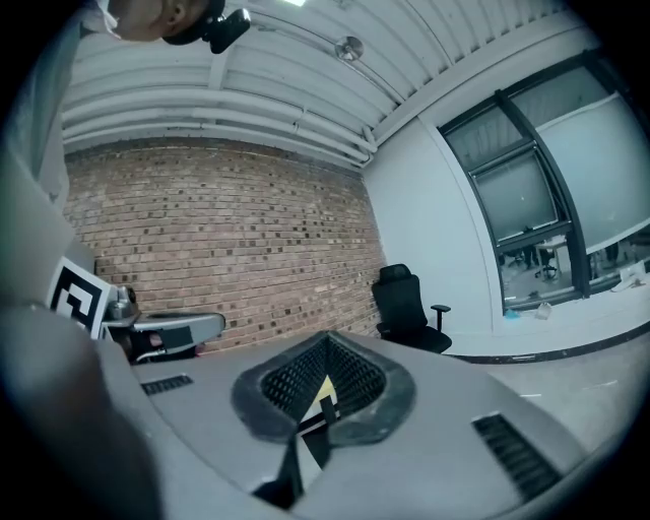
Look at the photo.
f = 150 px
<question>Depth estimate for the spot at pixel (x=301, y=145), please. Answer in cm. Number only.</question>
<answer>141</answer>
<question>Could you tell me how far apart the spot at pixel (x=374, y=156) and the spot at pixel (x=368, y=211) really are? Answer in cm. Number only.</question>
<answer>82</answer>
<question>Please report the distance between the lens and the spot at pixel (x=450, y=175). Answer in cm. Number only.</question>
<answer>116</answer>
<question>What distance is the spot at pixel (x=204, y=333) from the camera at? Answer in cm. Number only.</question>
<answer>14</answer>
